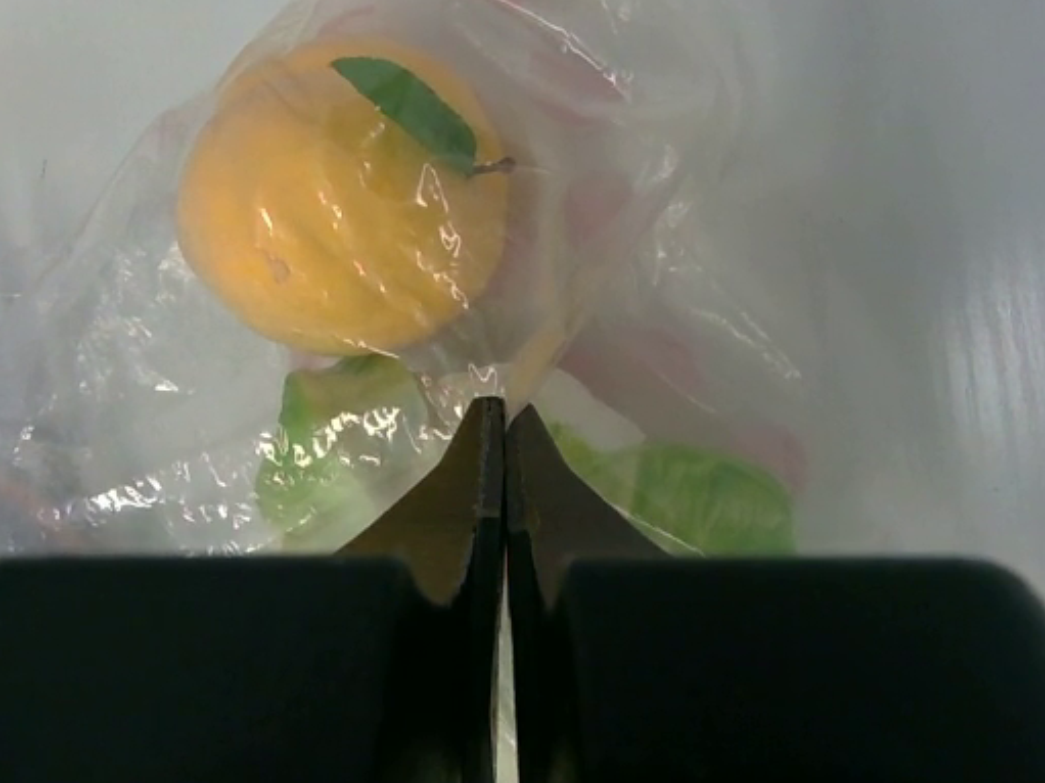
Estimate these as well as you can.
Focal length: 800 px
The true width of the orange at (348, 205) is 7 centimeters.
